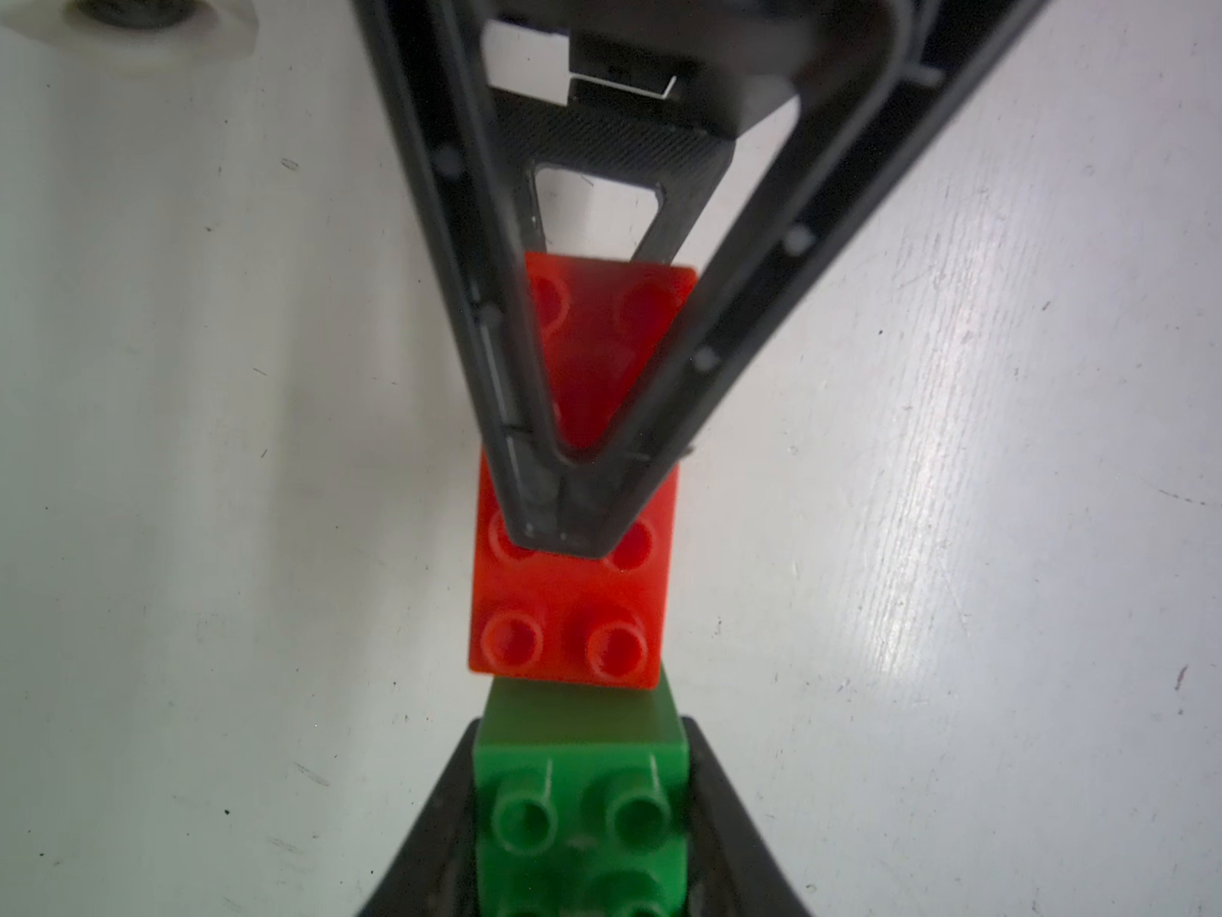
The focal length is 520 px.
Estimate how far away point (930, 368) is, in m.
0.206
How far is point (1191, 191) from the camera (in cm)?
19.4
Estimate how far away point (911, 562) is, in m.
0.212
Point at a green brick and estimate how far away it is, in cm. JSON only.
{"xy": [582, 762], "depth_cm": 7.3}
